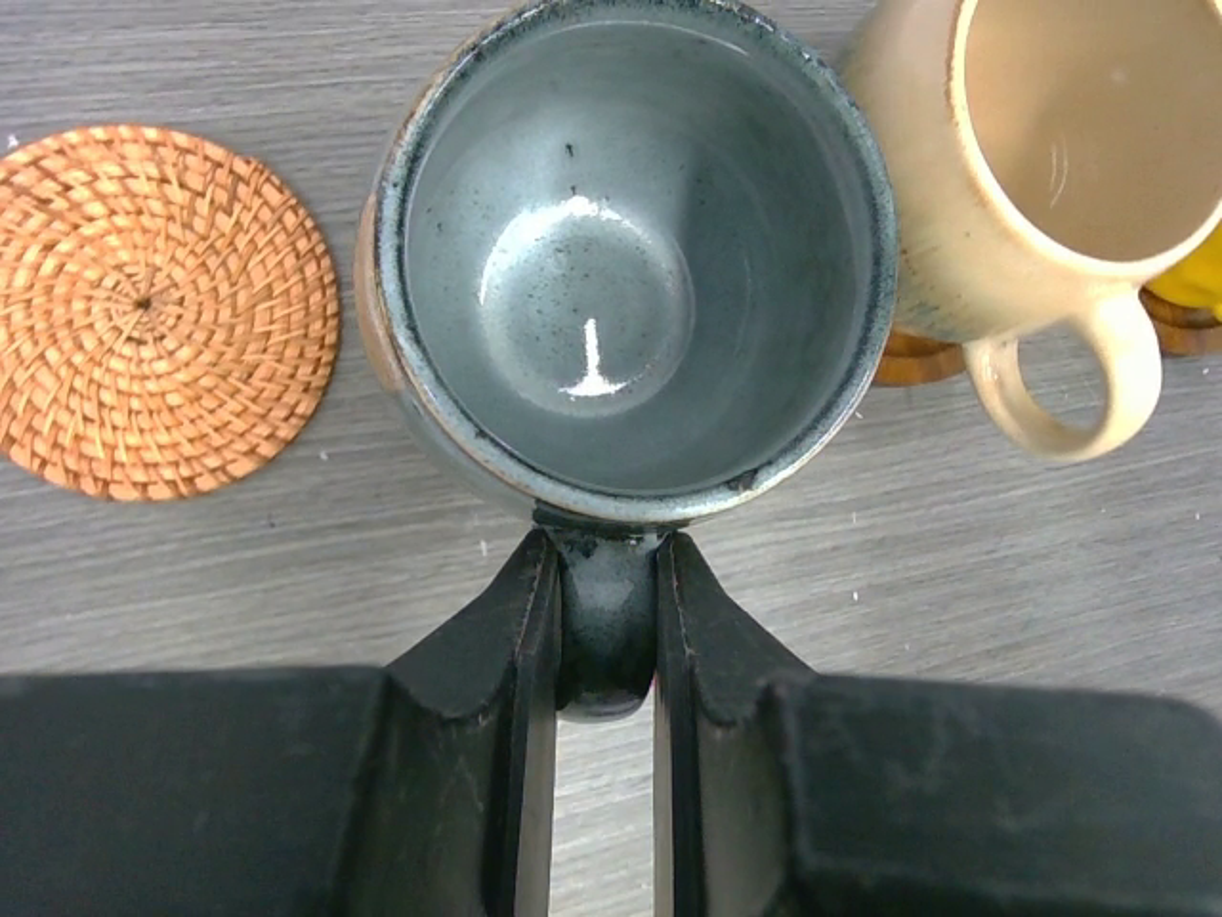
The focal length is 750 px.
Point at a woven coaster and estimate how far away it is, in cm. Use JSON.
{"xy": [172, 295], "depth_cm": 21.2}
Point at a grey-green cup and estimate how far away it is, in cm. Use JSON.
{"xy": [625, 249], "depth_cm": 14.0}
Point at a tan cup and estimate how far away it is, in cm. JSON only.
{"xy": [1051, 128], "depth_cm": 22.0}
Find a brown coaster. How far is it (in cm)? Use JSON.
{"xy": [1190, 333], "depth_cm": 28.0}
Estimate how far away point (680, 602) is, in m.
0.104
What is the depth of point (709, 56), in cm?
11.4
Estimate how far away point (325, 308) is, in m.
0.221
